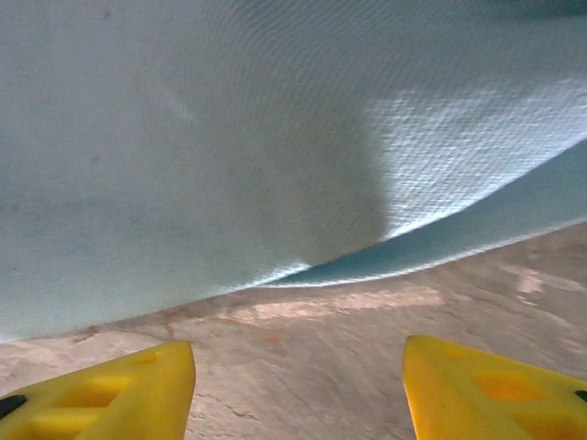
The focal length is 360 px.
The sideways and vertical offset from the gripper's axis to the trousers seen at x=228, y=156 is 2.5 centimetres left and 3.8 centimetres up.
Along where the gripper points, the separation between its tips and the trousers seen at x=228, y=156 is 5.8 centimetres.
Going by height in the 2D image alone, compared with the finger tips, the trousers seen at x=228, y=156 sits higher.
